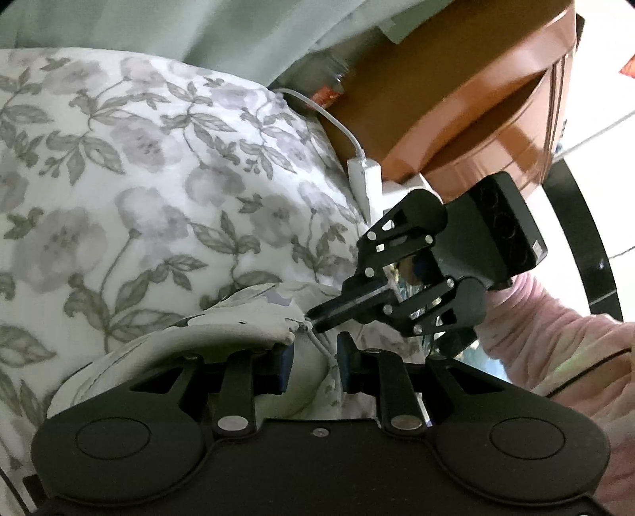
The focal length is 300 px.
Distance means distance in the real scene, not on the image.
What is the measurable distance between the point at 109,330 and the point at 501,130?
0.604m

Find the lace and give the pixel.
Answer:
[324, 349]

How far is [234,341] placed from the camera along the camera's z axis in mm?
114

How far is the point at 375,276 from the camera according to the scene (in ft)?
0.666

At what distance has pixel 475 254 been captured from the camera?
23.3 centimetres

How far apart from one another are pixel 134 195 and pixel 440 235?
0.253 meters

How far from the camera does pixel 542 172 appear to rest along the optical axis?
1.148 m

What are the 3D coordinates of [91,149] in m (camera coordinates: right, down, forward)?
(-0.193, -0.097, 0.178)

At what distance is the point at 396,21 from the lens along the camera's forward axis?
32.9 centimetres

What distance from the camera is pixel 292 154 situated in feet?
1.235

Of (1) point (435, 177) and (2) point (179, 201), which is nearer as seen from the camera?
(2) point (179, 201)

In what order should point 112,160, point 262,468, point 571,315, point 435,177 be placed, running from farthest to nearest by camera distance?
point 435,177 → point 571,315 → point 112,160 → point 262,468

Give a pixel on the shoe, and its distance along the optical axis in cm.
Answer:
[222, 330], 11.3 cm

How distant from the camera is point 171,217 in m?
0.218

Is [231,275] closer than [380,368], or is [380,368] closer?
[380,368]

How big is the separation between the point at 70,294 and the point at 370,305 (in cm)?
20.4

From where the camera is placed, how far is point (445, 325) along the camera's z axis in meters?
0.212

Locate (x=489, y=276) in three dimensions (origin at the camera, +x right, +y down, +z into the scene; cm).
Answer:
(14.7, 1.0, 23.2)

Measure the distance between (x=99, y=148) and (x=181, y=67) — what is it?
0.186 metres
